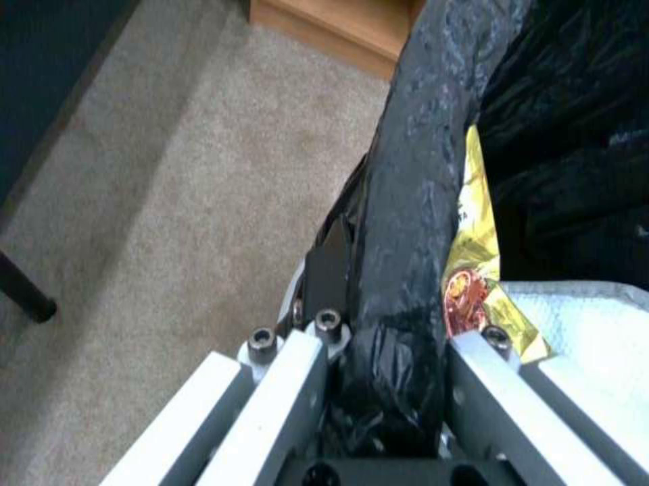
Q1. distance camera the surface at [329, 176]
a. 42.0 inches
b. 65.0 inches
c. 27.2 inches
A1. c. 27.2 inches

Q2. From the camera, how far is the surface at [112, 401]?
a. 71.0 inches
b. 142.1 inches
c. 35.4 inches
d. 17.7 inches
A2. d. 17.7 inches

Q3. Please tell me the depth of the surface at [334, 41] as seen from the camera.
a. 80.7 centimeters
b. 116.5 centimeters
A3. a. 80.7 centimeters

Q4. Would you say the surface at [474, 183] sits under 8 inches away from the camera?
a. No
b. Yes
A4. b. Yes

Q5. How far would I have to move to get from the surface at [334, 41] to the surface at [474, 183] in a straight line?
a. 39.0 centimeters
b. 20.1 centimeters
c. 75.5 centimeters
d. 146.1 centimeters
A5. c. 75.5 centimeters

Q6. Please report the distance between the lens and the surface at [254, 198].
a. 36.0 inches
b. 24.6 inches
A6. b. 24.6 inches

